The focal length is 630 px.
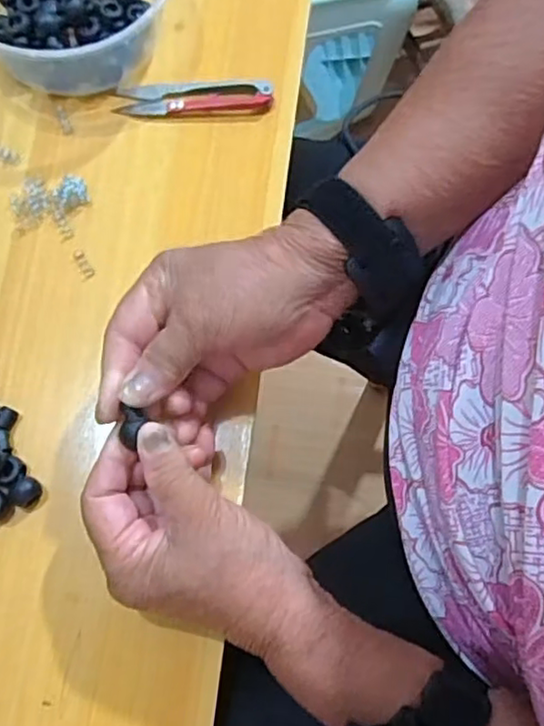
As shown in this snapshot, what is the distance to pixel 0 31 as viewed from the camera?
43.3cm

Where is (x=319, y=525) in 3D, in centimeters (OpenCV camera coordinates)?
(6.4, 22.2, 81.8)

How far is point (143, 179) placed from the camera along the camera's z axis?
426mm

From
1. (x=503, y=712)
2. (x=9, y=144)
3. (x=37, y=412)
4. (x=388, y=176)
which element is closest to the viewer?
(x=503, y=712)

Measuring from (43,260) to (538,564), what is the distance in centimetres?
32.6

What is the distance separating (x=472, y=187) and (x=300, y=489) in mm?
606

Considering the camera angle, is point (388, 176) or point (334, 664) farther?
point (388, 176)

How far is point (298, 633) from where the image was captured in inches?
10.51

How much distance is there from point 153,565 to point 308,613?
75 millimetres

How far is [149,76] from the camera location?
1.431 feet

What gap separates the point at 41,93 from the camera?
1.413 ft

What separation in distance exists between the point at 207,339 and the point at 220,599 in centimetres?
12.0

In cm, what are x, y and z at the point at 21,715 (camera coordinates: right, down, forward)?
(-13.5, 19.1, 31.4)

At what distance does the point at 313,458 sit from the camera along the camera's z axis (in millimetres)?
867

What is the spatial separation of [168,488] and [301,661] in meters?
0.10

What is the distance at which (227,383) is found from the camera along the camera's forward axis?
35.3 cm

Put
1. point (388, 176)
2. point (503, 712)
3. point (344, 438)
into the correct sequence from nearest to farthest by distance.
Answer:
point (503, 712) → point (388, 176) → point (344, 438)

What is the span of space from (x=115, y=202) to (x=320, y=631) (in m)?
0.29

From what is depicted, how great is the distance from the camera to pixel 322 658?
0.26 meters

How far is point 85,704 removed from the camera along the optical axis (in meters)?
0.31

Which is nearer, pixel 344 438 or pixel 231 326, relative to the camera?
pixel 231 326

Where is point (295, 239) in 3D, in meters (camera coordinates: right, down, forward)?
(0.011, -0.055, 0.305)
